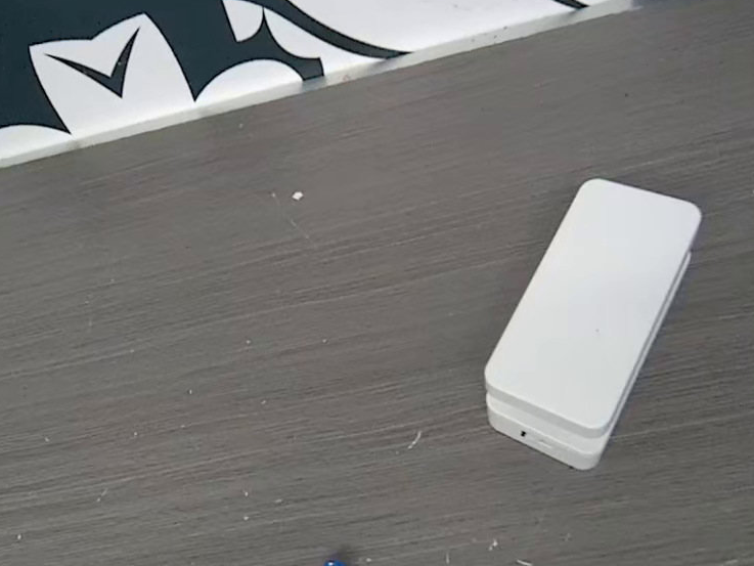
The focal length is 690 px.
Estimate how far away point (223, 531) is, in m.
0.418
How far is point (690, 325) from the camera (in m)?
0.409
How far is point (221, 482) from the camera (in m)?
0.434
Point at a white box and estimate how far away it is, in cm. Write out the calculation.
Location: (566, 363)
Endpoints: (528, 445), (643, 190)
Span in the image = √((643 - 528)² + (445 - 190)²) = 280 px
Real span ≈ 14.9 cm
Distance from the camera = focal length × real span / span in the image = 690 × 14.9 / 280 = 36.7 cm
